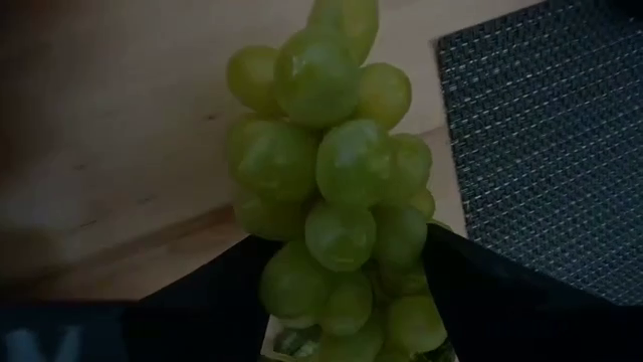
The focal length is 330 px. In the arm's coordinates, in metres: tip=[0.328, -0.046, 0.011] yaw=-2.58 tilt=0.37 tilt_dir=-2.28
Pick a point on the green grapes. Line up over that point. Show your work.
Green grapes: at (332, 191)
Going straight down, the gripper lands at: (353, 240)
Offset right in the picture: about -0.018 m
Offset up in the picture: about 0.026 m
Picture right, in the arm's axes = (cos(yaw), sin(yaw)) = (cos(-2.58), sin(-2.58)) = (-0.846, -0.533)
Picture up, in the arm's axes = (-sin(yaw), cos(yaw)) = (0.533, -0.846)
Move = offset right * picture right + offset up * picture up = -0.018 * (-0.846, -0.533) + 0.026 * (0.533, -0.846) = (0.029, -0.012) m
New position = tip + move = (0.328, -0.046) + (0.029, -0.012) = (0.357, -0.058) m
Length of the move = sqrt(0.029^2 + (-0.012)^2) = 0.031 m
Lined up to begin with (within 0.02 m)? 0.031 >= 0.02, so no
